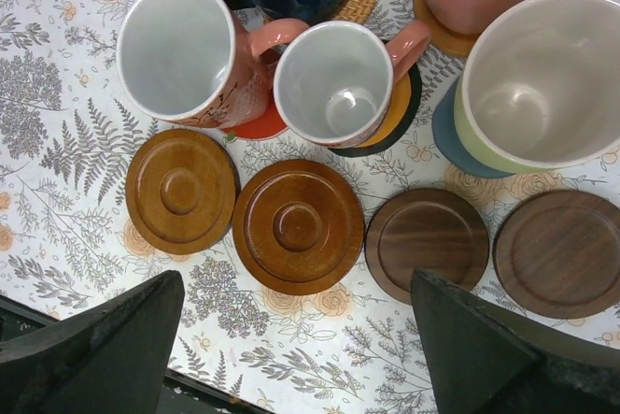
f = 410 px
The arm nudges the pale green mug at [556, 91] directly toward the pink mug at [196, 78]. In which image direction does the pale green mug at [556, 91] move, right or left?
left

If this photo were rotated 90 degrees clockwise, would the pale green mug at [556, 91] be below or above the pink mug at [196, 78]?
below

